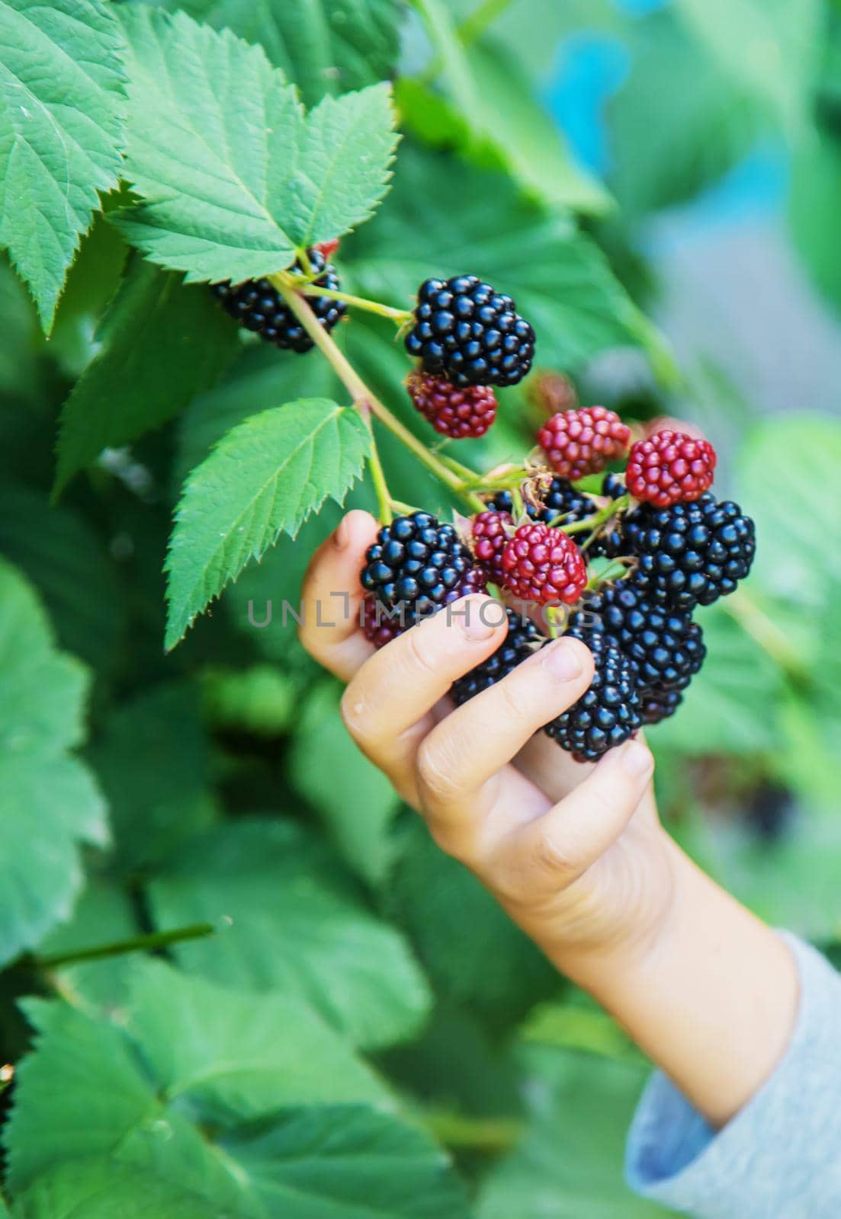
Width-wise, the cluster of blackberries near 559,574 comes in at 2.7 inches.
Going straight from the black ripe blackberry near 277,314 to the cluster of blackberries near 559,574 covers 2.8 inches.
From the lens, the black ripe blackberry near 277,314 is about 11.5 inches away.
